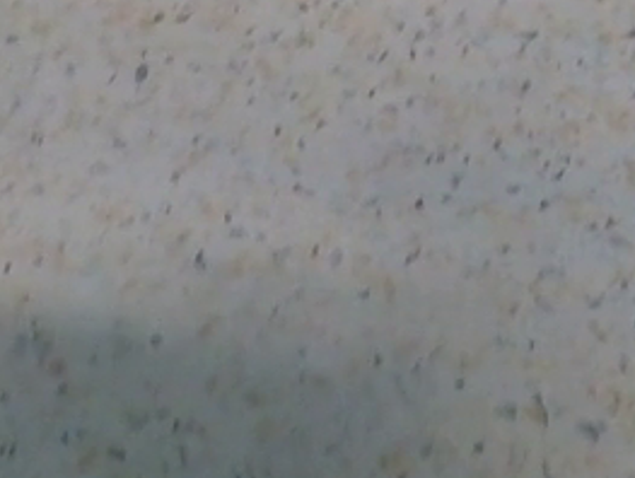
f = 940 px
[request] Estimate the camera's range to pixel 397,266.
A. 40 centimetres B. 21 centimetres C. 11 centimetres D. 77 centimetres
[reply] B.
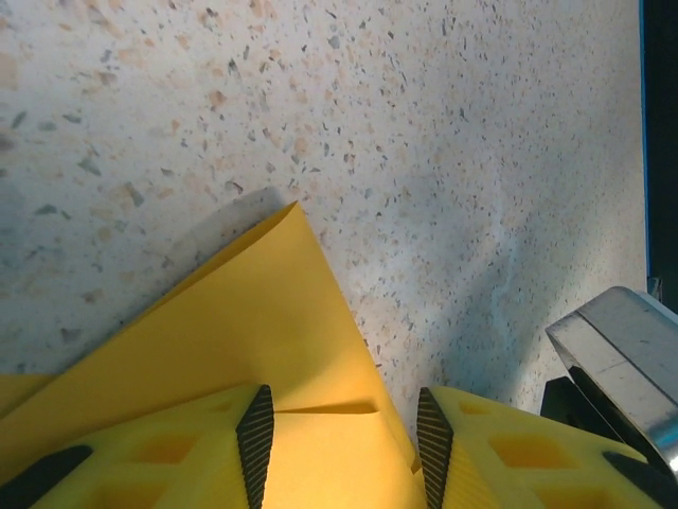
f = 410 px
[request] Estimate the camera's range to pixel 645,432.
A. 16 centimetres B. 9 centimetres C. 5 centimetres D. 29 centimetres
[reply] B.
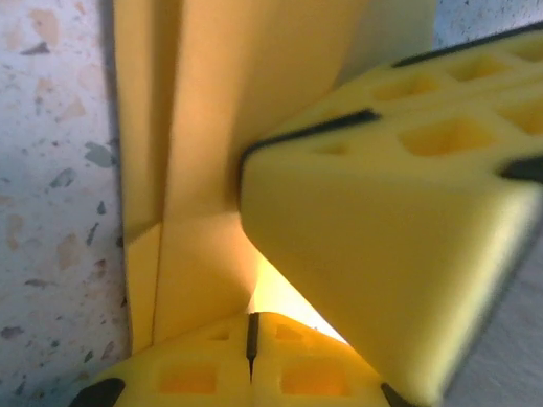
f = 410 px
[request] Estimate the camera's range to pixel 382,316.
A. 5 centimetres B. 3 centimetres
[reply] A.
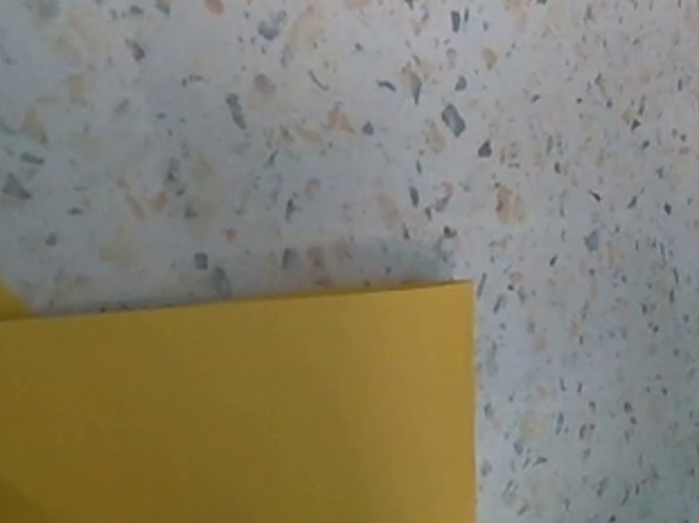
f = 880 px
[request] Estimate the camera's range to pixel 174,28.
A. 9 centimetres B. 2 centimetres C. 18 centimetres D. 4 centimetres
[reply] A.
